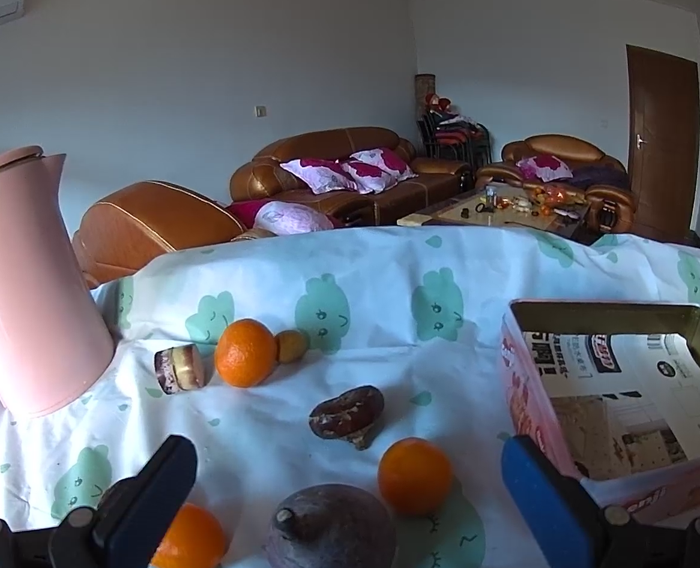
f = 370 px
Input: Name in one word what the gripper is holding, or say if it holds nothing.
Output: Nothing
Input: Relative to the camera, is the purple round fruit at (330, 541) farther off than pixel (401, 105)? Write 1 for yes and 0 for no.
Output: 0
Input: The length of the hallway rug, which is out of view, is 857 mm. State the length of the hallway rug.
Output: 857 mm
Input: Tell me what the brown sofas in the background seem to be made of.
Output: They seem to be made of leather or a leather-like material.
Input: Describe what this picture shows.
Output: A gripper faces a cloth-covered table with oranges, other produce, a pink kettle and an open box, with brown sofas and a low table in the room behind.
